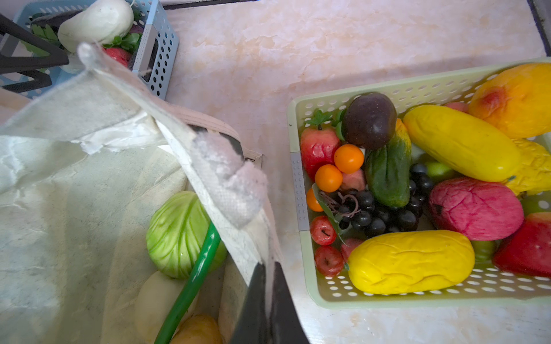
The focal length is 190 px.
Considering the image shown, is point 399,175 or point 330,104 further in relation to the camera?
point 330,104

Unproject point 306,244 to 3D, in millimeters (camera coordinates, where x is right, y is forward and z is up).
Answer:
(38, 193, -76)

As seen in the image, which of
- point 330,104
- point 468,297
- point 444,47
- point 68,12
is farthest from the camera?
point 68,12

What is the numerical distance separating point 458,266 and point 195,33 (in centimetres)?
51.6

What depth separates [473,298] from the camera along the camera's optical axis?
164 mm

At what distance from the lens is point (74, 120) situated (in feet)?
0.30

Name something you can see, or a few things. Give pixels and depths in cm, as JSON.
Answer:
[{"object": "pale green basket", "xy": [328, 294], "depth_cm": 19.0}]

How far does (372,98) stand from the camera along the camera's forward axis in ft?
0.69

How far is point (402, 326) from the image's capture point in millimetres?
231

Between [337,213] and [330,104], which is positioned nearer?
[337,213]

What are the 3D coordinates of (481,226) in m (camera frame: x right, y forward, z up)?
(0.214, 0.193, -0.059)

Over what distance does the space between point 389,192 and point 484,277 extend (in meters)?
0.12

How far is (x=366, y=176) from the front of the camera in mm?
232

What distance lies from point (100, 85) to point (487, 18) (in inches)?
20.69

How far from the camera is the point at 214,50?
1.246ft

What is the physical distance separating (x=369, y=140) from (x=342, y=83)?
0.15m

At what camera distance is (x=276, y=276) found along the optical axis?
8.0cm

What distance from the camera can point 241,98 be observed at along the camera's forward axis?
343 millimetres
